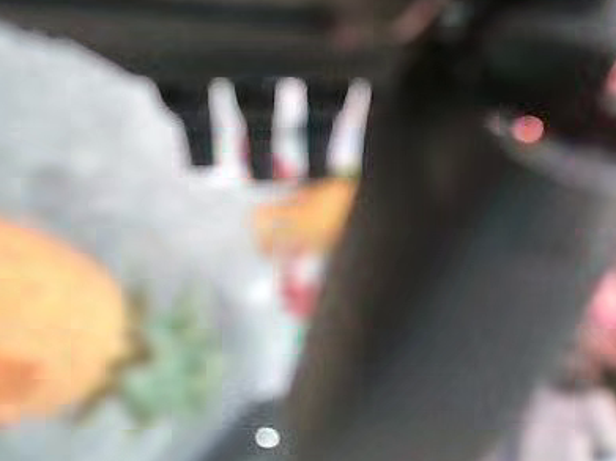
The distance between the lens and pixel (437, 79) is 5.4 centimeters.
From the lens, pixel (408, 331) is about 6.2 centimeters away.
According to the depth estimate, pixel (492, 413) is 6.6 centimeters from the camera.
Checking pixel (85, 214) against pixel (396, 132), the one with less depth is pixel (396, 132).
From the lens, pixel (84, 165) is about 31.6 centimeters away.
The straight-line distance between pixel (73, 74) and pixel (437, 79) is 32.5 centimeters.
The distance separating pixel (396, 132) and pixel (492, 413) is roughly 4.0 centimeters.
